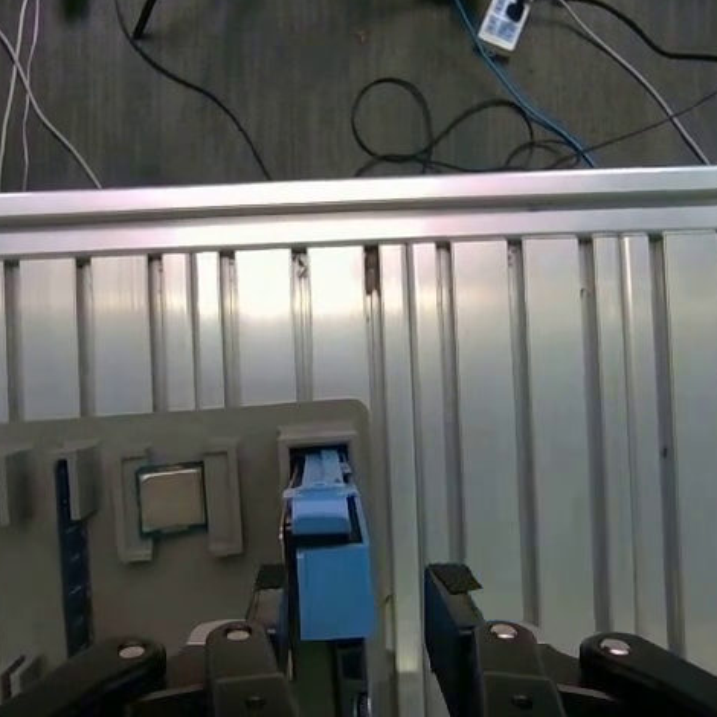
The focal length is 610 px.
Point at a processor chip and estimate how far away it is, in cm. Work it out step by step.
Position in the image: (170, 499)
Edge pixels: (169, 467), (173, 531)
Size in the image = sqrt((173 - 169)**2 + (531 - 467)**2) = 64 px
True size ~ 3.3 cm
Depth = focal length * true size / size in the image = 610 * 3.3 / 64 = 31.5 cm
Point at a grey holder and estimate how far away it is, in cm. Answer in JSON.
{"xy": [28, 588], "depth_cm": 32.2}
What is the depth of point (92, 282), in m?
0.34
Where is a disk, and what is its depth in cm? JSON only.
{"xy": [328, 554], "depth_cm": 17.3}
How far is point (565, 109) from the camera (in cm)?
119.8
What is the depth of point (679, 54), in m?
1.21
